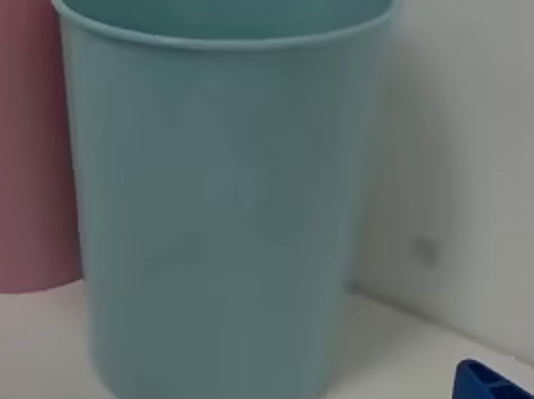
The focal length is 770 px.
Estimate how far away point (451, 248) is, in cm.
46.7
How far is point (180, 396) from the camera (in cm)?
40.7
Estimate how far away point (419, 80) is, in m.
0.438
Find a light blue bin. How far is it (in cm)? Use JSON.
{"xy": [219, 209], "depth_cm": 34.4}
